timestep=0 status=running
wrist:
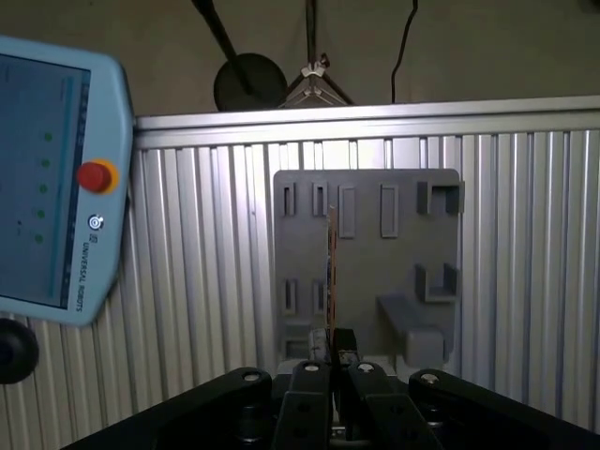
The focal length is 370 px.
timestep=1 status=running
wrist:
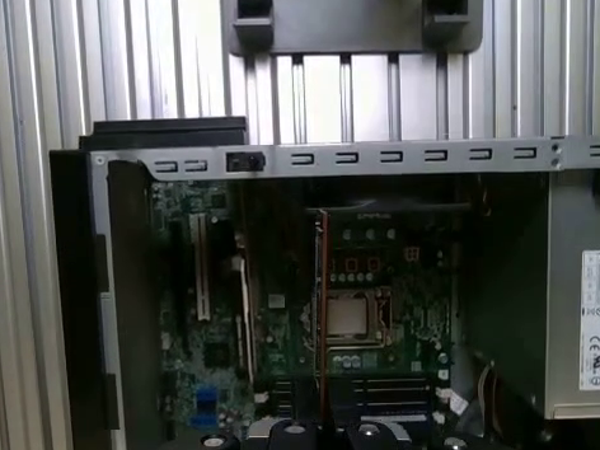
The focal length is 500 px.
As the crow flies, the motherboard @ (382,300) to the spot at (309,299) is 0.060 metres.
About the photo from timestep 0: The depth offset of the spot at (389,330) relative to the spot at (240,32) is -0.812 metres.
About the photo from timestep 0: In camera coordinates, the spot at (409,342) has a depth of 0.290 metres.
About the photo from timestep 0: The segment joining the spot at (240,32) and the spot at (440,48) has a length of 0.677 metres.
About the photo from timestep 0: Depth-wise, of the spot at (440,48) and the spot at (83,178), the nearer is the spot at (83,178).
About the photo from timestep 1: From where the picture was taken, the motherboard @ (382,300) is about 0.416 metres away.
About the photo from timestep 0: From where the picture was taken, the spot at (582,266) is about 0.421 metres away.
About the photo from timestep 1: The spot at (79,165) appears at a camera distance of 0.254 metres.
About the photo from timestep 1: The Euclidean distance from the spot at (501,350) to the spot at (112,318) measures 0.251 metres.
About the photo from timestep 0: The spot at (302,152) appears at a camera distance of 0.419 metres.
